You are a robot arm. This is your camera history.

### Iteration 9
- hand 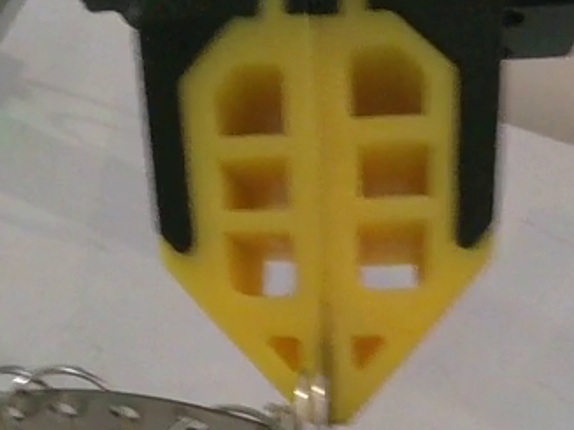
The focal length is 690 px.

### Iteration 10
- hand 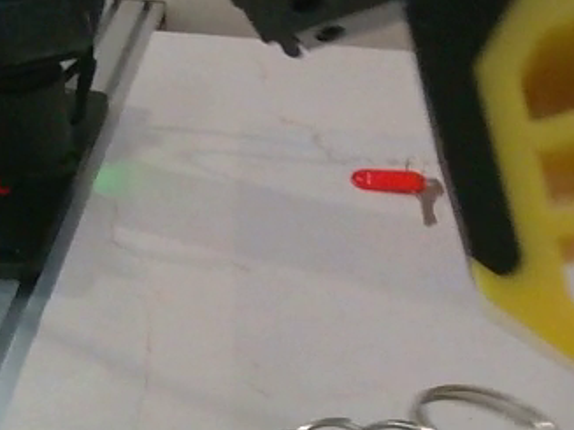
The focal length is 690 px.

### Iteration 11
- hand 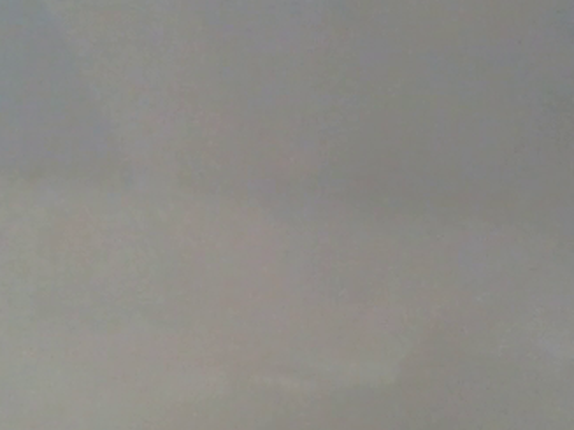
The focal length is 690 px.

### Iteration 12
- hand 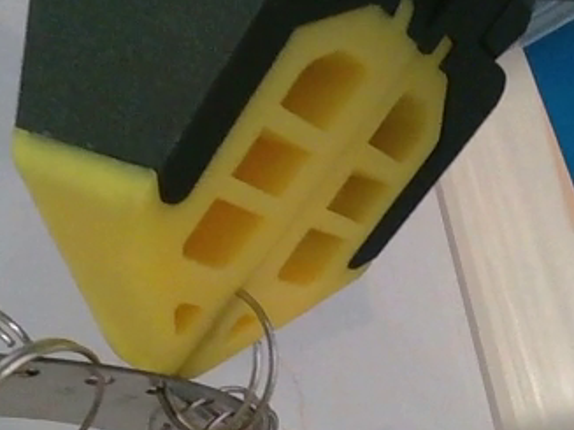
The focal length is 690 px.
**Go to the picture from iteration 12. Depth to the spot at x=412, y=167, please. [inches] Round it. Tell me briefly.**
Close to 4 in.

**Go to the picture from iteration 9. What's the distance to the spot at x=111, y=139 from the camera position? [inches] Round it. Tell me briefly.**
Roughly 18 in.

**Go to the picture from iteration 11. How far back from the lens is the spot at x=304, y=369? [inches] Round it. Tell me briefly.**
It's roughly 4 in from the lens.

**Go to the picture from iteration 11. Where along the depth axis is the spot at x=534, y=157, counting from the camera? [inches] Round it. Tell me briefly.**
5 in from the camera.

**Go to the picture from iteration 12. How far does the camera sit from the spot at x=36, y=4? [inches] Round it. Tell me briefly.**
Looks like 4 in.

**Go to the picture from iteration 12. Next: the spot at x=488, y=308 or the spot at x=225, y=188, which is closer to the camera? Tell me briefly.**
the spot at x=225, y=188

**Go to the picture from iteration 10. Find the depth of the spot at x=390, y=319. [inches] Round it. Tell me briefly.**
Estimated at 14 in.

